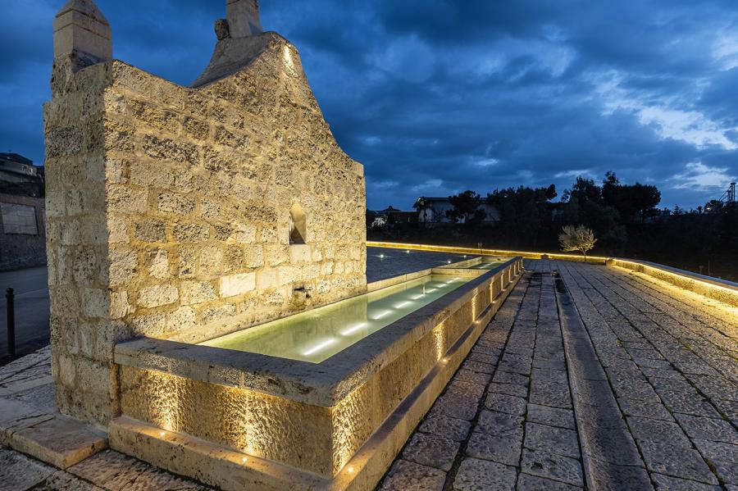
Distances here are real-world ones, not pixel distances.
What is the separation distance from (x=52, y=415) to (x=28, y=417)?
4.9 inches

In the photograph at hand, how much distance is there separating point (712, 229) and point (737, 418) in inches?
1705

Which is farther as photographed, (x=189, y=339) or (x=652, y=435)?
(x=189, y=339)

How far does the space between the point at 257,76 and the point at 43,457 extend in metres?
3.43

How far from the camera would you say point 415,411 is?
2.25 metres

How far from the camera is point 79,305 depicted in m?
2.37

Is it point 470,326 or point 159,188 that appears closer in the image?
point 159,188

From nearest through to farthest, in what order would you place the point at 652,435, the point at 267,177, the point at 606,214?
the point at 652,435, the point at 267,177, the point at 606,214

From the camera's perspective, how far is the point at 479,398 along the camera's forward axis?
2701 mm

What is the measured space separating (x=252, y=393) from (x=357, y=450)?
588 millimetres

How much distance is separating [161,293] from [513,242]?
129 ft

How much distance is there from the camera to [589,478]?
1792mm

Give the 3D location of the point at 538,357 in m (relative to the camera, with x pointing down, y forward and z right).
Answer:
(1.17, 3.60, 1.77)

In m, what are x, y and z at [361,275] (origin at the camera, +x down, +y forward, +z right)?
(0.48, 5.62, -0.13)

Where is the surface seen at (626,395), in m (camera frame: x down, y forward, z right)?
(1.22, 2.81, 2.10)

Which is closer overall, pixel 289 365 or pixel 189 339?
pixel 289 365

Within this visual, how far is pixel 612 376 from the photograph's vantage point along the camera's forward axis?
319 cm

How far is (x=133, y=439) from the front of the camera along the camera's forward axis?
2.04 metres

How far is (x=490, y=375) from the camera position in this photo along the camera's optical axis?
3150 mm

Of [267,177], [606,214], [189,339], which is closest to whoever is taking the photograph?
[189,339]

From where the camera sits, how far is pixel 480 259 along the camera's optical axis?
43.5 ft

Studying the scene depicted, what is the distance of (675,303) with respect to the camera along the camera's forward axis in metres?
6.70

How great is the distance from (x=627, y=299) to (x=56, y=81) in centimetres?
929
